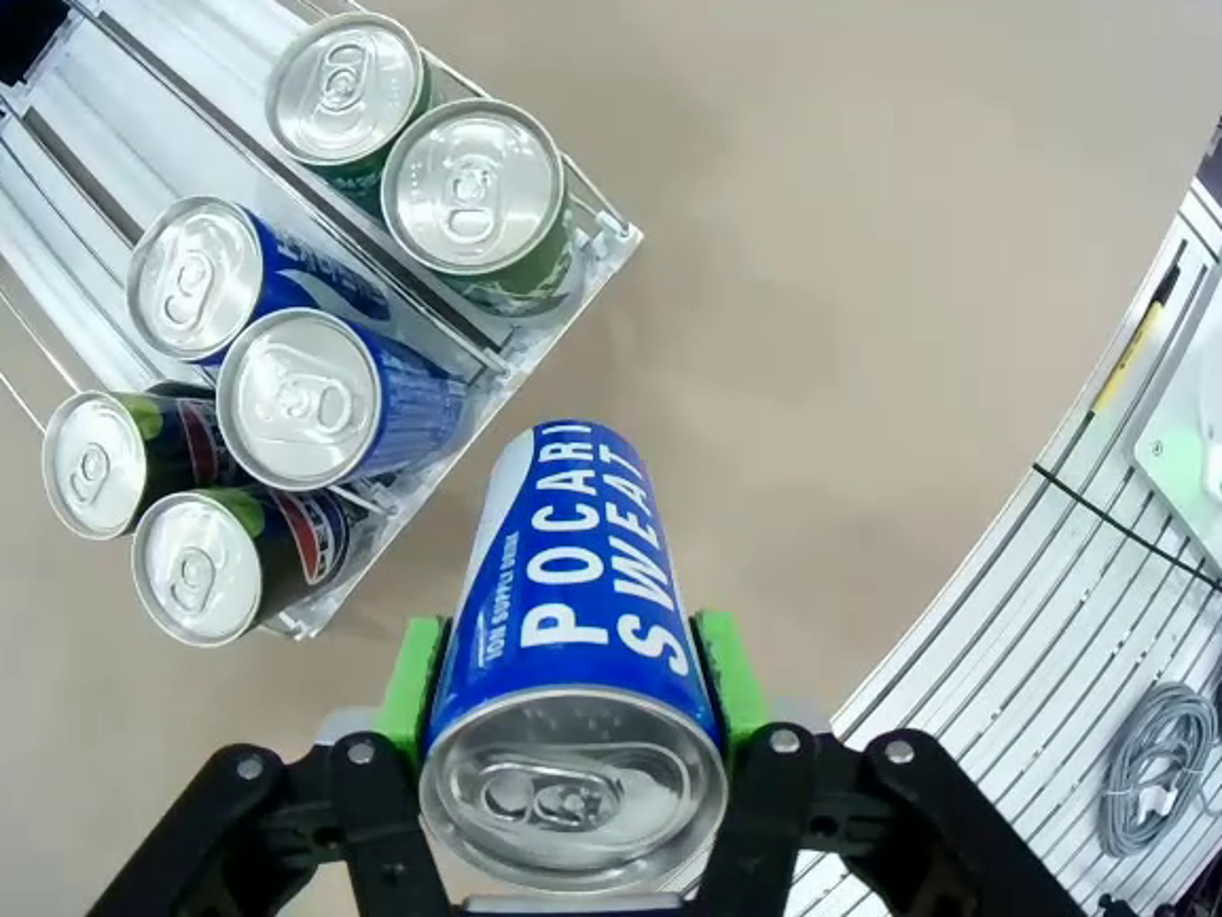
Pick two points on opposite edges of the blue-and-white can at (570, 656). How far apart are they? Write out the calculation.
Actual span ≈ 4.2 cm
Opposite edges: (445, 656), (697, 656)
Span in pixels = 697 − 445 = 252 px
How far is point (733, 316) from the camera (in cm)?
34.2
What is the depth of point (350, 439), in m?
0.209
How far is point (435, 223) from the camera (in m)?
0.208
